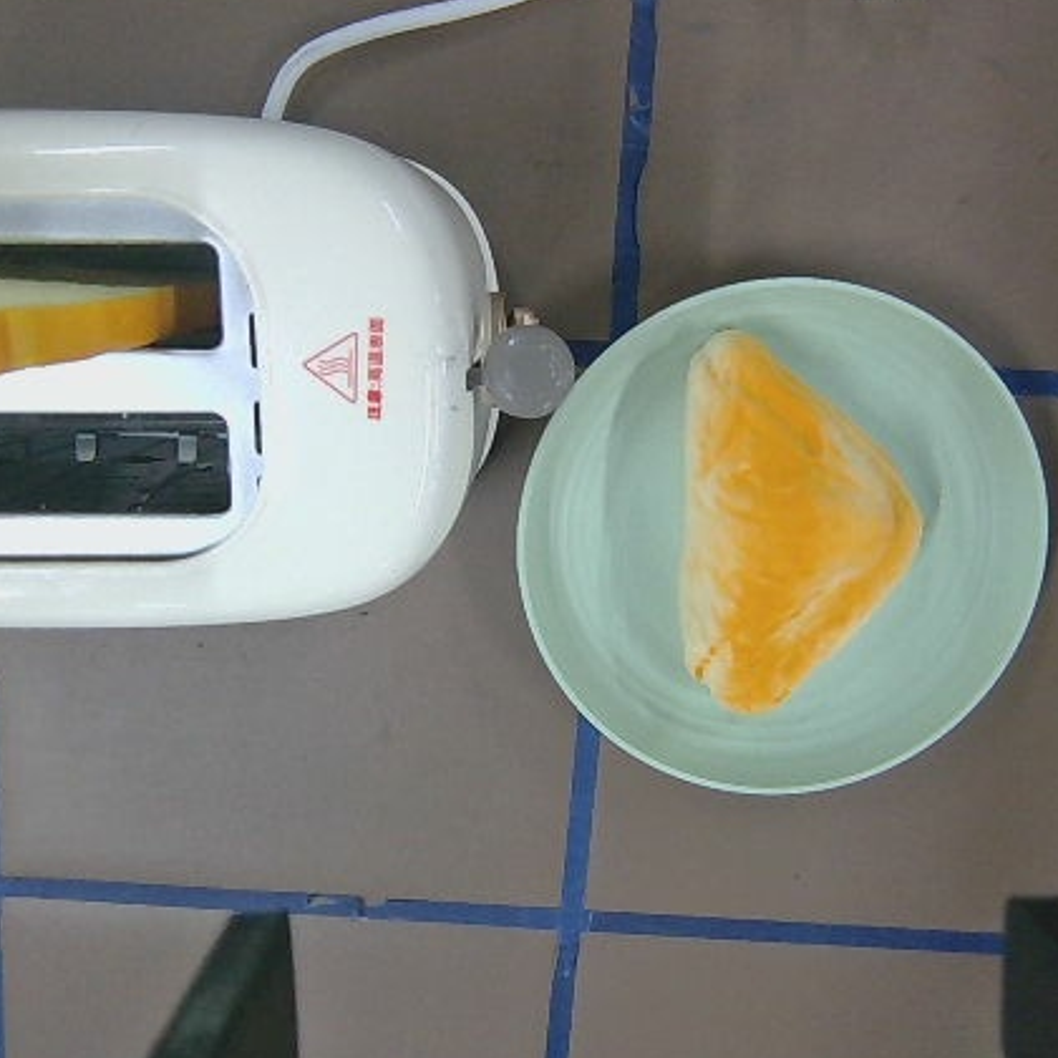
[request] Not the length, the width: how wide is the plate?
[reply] 19.7 cm.
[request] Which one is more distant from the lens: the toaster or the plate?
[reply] The plate.
